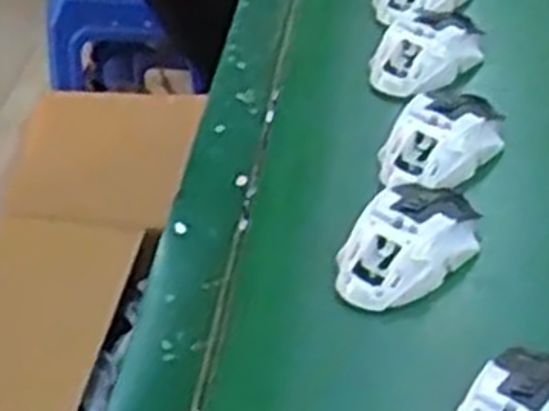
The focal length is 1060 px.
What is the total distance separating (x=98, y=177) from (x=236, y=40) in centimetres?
42.8

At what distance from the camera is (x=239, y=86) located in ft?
2.75

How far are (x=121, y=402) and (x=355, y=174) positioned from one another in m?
0.24

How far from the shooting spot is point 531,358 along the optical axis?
59.6cm

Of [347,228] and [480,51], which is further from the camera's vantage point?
[480,51]

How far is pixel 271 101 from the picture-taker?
32.47 inches

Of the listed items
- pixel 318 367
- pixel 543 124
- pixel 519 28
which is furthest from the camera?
pixel 519 28

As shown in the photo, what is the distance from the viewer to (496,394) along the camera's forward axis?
1.826 feet

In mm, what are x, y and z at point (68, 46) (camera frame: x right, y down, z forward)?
(-295, -228, 1552)

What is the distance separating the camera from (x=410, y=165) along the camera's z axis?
2.424 feet

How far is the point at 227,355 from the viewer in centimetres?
64.3

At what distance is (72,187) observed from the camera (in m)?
1.26

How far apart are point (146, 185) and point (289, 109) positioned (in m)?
0.42

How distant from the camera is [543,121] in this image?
30.94 inches

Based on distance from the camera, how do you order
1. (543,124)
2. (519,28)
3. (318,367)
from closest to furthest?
(318,367)
(543,124)
(519,28)

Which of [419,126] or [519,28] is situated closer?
[419,126]

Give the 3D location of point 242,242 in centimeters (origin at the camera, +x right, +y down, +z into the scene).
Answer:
(-2.1, 2.5, 71.5)

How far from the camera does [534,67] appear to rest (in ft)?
2.74

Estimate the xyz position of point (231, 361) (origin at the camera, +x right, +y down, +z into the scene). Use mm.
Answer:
(-26, 94, 641)

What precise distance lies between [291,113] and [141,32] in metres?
0.76

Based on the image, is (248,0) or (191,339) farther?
(248,0)

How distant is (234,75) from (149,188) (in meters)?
0.39
